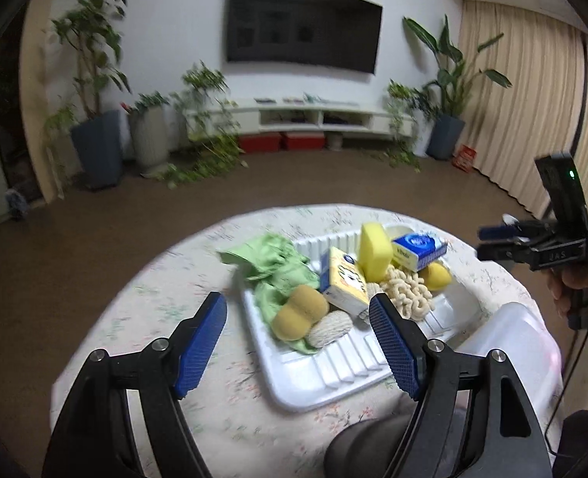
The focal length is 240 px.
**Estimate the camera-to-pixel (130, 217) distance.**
That's 1.12 m.

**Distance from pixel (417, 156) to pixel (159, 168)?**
Around 2.41 m, point to point.

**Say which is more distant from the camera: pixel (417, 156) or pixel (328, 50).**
Pixel (417, 156) is deeper.

